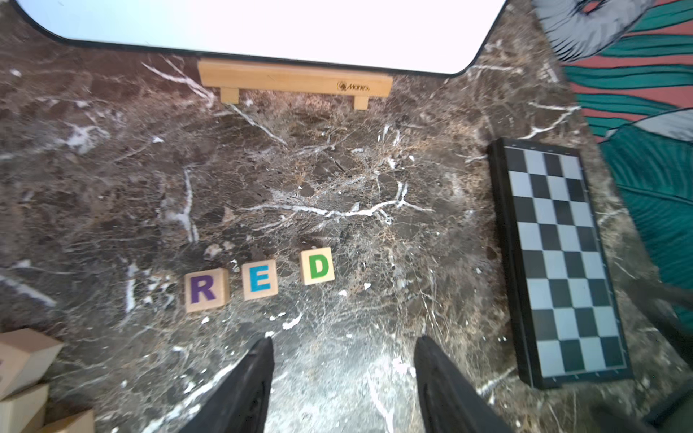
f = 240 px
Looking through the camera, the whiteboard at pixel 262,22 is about 8 inches away.
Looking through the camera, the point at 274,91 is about 12 inches away.
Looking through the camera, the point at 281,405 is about 9 inches away.
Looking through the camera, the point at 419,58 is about 10 inches away.
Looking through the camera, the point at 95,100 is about 10 inches away.
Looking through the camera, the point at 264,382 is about 3 inches away.
